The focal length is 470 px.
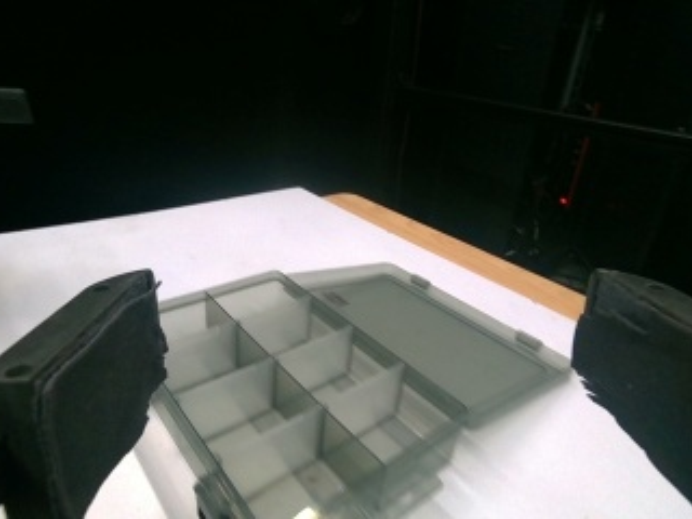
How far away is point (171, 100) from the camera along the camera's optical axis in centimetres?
93.2

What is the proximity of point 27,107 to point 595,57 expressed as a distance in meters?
1.907

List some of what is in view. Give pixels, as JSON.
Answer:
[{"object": "box", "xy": [301, 379]}]

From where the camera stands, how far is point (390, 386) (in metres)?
0.287

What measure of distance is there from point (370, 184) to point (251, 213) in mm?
949

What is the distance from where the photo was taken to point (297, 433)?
246 millimetres

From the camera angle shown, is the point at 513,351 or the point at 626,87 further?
the point at 626,87

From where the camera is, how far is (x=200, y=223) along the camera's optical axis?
57.1 centimetres

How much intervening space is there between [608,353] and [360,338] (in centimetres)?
23.9

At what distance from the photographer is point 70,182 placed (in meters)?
0.838

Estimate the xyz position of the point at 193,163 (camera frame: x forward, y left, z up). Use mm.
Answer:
(1020, 337, 212)

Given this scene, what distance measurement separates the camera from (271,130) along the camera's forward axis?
1155 millimetres

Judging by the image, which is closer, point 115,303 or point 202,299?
point 115,303

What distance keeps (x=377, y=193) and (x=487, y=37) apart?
58.2cm

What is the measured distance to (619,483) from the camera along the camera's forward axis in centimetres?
27.6

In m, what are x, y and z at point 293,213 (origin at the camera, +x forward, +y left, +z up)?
(0.634, 0.072, 0.063)

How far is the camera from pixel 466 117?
164.4 cm

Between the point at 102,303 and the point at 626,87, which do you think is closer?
the point at 102,303
